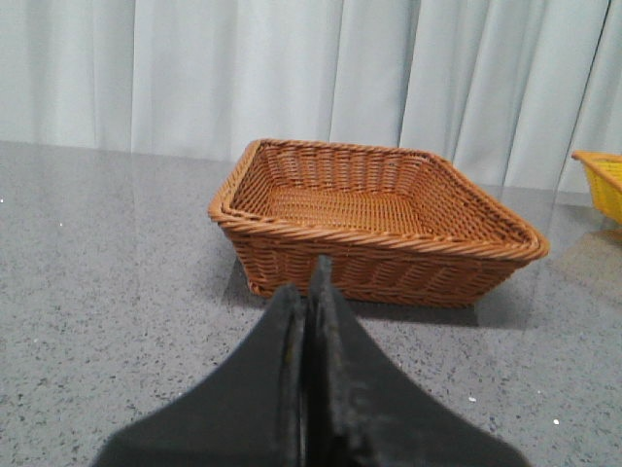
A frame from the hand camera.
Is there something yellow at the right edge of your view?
Yes, part of a yellow object is visible at the right edge.
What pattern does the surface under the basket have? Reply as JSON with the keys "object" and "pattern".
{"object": "surface under the basket", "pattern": "speckled"}
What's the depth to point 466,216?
roughly 450 mm
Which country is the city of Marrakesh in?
Marrakesh is in Morocco.
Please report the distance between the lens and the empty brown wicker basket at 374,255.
roughly 319 mm
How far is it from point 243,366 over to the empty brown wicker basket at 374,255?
roughly 249 mm
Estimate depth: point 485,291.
roughly 354 mm
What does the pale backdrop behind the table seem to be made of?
It seems to be made of fabric, hanging in folds like a curtain.
